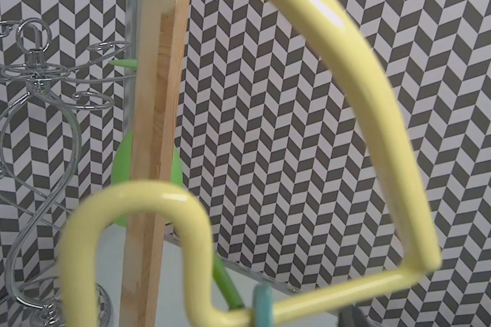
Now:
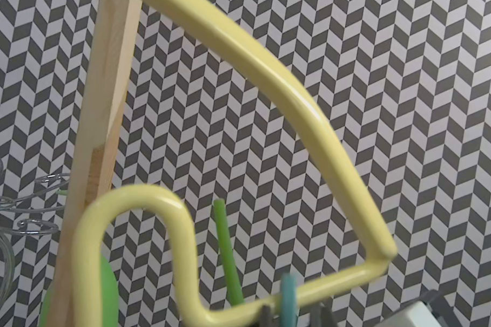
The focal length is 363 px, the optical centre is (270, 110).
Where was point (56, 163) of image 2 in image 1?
[107, 29]
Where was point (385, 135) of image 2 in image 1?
[482, 2]
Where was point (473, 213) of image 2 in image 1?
out of view
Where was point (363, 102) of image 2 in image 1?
out of view
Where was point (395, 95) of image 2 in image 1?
out of view
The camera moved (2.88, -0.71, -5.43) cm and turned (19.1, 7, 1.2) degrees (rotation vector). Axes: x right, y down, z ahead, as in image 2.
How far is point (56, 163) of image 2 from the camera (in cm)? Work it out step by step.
Match in image 1: (107, 29)
Lens distortion: small
Without the rotation = (107, 29) rotated by (-19.1, -7, -1.2) degrees = (53, 154)
Disparity in y = 154 - 163 = -9 px, too small to triangulate
Depth by eye ≈ 57.8 cm
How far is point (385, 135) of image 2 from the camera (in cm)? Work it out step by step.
Match in image 1: (482, 2)
Lens distortion: small, but non-square pixels can throw off triangulation
Depth by eye ≈ 55.5 cm
